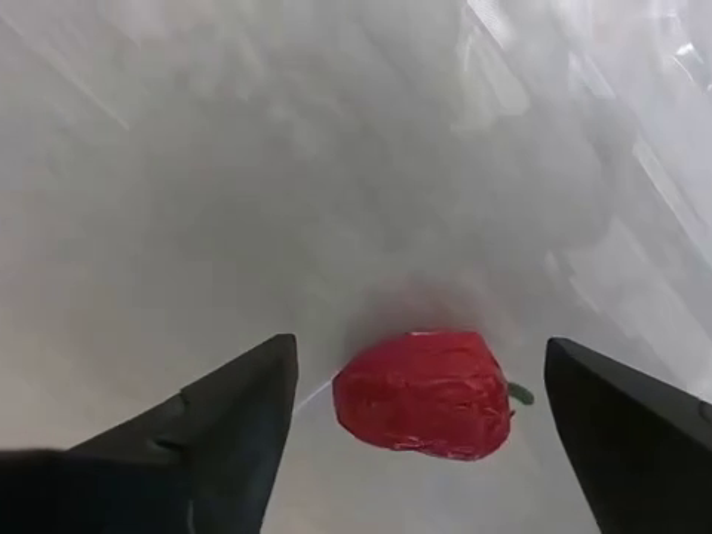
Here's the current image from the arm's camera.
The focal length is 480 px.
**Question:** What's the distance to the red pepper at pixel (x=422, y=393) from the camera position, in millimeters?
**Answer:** 107

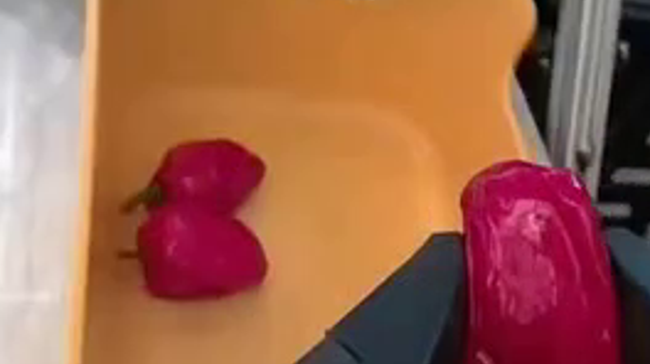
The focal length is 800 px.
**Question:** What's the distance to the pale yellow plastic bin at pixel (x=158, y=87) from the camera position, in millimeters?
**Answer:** 288

